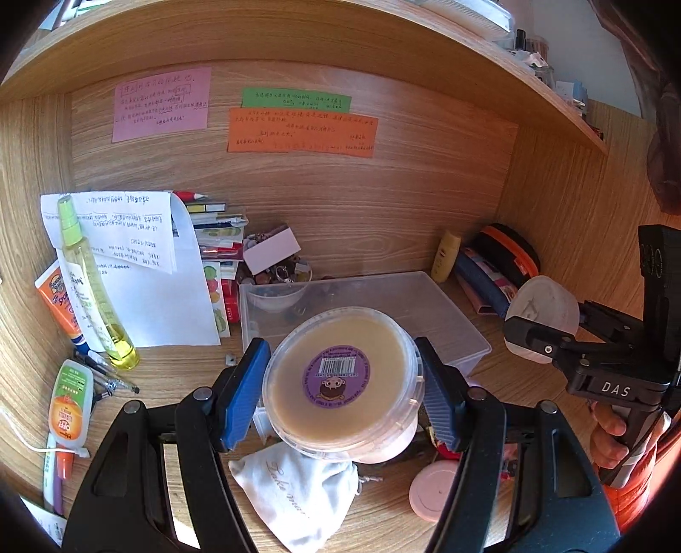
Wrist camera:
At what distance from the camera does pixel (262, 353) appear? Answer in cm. It's roughly 10.7 cm from the lens.
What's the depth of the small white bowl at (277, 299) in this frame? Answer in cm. About 32.2 cm from the camera.
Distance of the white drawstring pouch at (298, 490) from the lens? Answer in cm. It's about 14.4 cm away.
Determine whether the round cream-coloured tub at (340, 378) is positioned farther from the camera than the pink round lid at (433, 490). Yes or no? no
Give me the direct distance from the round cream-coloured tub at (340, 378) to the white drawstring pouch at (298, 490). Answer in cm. Roughly 12.8 cm.
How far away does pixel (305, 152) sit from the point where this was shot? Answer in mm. About 335 mm from the camera.
